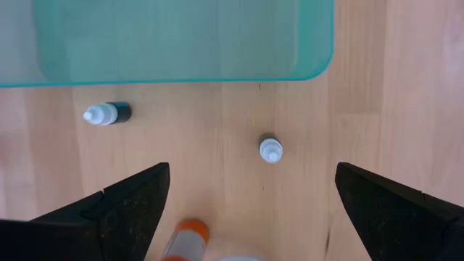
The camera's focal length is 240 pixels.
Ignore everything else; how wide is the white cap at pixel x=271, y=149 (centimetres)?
1.7cm
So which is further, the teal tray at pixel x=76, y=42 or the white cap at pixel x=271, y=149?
The teal tray
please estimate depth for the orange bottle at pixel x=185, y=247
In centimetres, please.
18.8cm
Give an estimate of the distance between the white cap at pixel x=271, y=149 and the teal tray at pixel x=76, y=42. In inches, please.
7.8in
